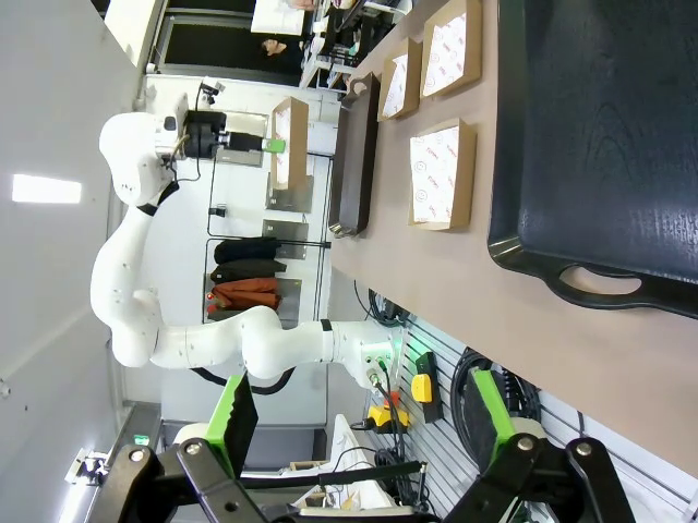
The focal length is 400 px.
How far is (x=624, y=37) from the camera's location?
0.768 ft

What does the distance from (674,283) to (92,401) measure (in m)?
4.10

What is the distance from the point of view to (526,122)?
1.217 feet

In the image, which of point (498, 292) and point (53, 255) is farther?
point (53, 255)

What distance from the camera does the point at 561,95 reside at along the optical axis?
1.044 feet

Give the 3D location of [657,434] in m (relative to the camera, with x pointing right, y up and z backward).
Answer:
(0.225, -0.120, -0.208)

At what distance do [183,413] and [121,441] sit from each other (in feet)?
2.90

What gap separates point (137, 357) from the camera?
0.80 metres

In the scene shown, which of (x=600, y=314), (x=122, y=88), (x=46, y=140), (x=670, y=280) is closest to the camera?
(x=670, y=280)

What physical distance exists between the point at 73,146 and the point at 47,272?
999 millimetres

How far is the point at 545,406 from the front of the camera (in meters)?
0.43

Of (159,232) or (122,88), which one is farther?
(159,232)

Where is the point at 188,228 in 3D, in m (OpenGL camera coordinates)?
(-1.769, 0.457, -4.062)

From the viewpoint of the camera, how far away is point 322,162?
443.6 centimetres

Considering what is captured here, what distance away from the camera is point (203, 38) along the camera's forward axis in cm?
398.8

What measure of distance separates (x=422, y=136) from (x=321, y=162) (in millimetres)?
4042

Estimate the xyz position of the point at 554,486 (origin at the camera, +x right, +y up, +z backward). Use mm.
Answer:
(53, -56, -82)

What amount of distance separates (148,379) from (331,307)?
233.4 cm

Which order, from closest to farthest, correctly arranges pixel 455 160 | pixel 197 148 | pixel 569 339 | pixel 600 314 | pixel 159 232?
1. pixel 600 314
2. pixel 569 339
3. pixel 455 160
4. pixel 197 148
5. pixel 159 232

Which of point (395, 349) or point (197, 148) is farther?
point (395, 349)

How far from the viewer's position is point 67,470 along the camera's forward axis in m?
2.29

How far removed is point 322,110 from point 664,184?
4.50m

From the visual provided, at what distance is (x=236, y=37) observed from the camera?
4.09 m
